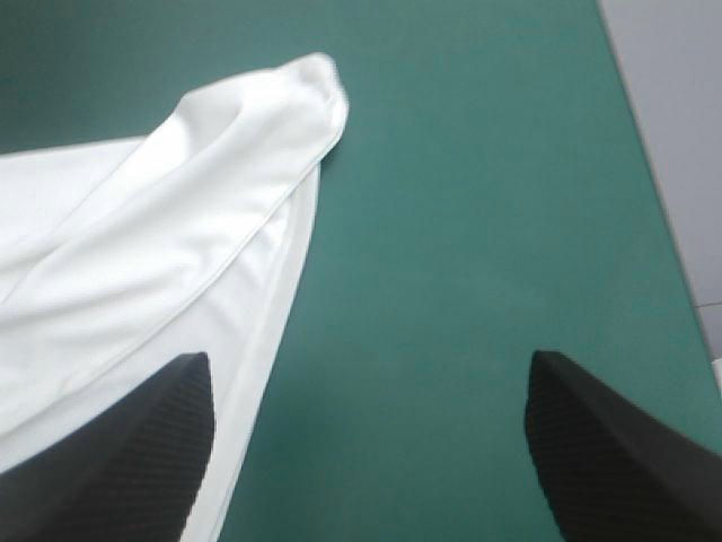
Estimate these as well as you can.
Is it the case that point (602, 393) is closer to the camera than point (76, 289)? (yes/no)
yes

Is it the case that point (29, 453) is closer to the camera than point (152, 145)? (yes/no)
yes

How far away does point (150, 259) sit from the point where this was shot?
360mm

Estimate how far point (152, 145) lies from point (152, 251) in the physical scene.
75mm

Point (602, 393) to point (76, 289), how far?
328mm

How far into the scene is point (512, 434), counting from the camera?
368mm

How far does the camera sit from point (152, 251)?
362mm

